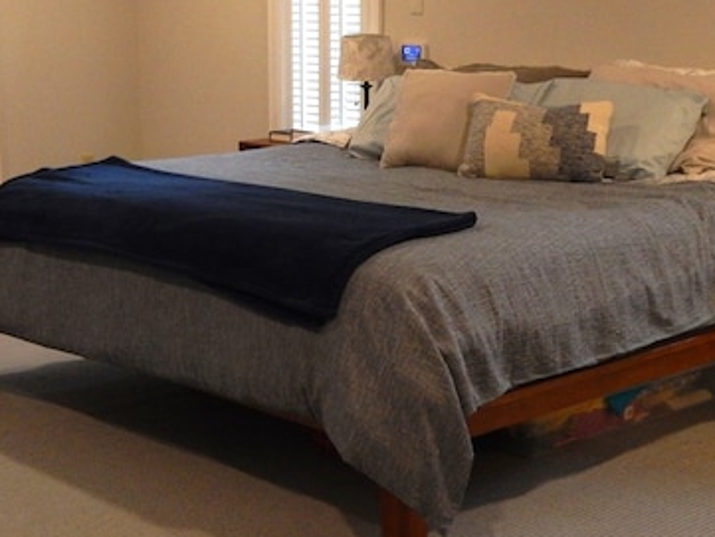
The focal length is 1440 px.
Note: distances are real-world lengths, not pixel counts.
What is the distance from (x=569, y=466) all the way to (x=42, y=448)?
145 cm

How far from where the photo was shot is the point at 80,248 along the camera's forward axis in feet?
13.1

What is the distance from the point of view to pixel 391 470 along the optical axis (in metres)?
3.18

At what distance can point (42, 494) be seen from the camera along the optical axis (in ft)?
12.0

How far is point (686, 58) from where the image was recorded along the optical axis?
5056 millimetres

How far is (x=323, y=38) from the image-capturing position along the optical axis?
6399 mm

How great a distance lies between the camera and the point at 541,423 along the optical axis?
3866 mm

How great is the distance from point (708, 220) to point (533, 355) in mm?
917

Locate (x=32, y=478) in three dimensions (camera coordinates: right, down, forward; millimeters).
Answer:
(-853, 552, 3763)

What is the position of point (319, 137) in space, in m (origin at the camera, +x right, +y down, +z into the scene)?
(-0.15, -0.50, 5.54)

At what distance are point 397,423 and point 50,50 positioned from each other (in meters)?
4.35

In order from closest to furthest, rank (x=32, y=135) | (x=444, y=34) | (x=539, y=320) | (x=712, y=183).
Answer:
(x=539, y=320) < (x=712, y=183) < (x=444, y=34) < (x=32, y=135)

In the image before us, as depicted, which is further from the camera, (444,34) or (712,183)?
(444,34)

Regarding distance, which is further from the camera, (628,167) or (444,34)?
(444,34)

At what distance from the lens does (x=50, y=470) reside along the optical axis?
382cm

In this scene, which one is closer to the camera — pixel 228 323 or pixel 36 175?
pixel 228 323

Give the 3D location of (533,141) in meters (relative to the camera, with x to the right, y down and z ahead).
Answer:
(0.55, -0.40, 4.49)

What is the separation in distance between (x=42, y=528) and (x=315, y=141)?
245 centimetres

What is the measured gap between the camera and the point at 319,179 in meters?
4.58

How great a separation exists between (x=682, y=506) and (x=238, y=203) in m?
1.41

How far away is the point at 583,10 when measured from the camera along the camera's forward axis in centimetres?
535

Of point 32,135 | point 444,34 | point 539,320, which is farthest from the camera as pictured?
point 32,135

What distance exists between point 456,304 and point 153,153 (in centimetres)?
438
